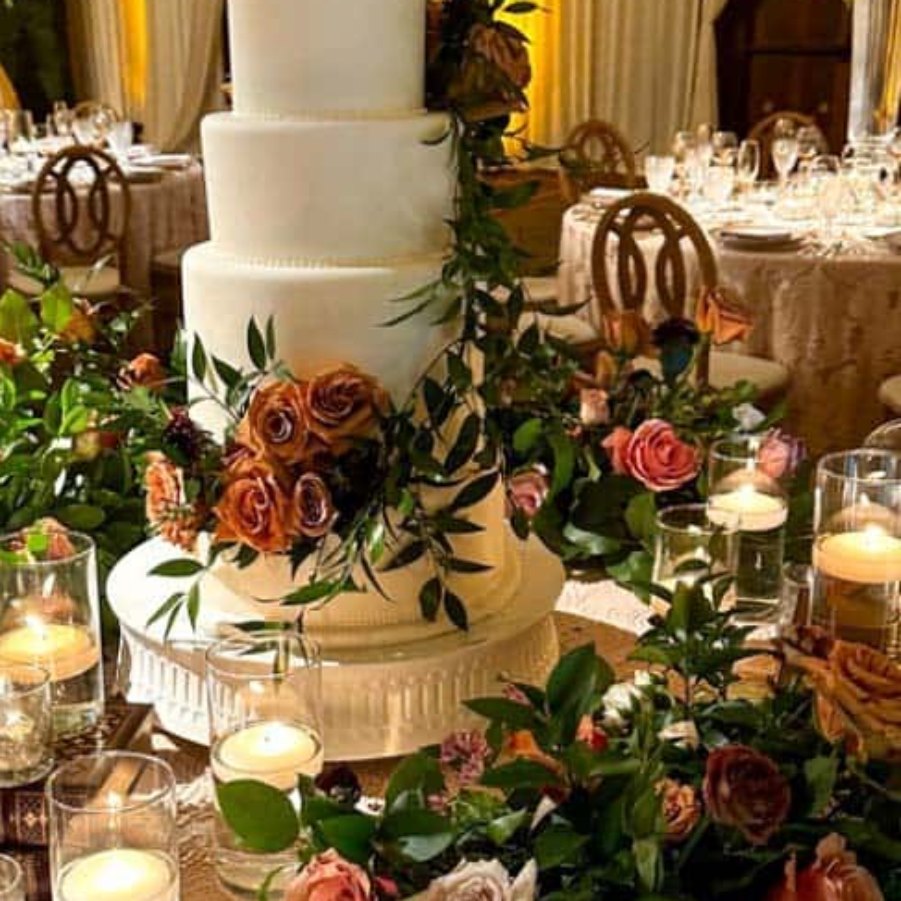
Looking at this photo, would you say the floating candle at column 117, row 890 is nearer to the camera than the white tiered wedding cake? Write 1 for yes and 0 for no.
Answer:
1
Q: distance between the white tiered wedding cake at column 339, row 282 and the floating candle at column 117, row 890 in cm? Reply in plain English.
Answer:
It's about 47 centimetres.
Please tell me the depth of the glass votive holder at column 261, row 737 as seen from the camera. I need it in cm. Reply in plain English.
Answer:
About 150 centimetres from the camera.
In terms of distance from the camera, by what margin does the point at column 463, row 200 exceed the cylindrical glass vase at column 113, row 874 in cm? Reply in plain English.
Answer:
26 centimetres.
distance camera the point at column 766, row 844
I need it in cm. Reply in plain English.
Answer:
The camera is 131 centimetres from the point at column 766, row 844.
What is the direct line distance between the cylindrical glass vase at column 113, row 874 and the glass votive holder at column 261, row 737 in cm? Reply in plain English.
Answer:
About 15 centimetres, straight-line.
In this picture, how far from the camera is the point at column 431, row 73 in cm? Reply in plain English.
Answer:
Looks like 169 centimetres.
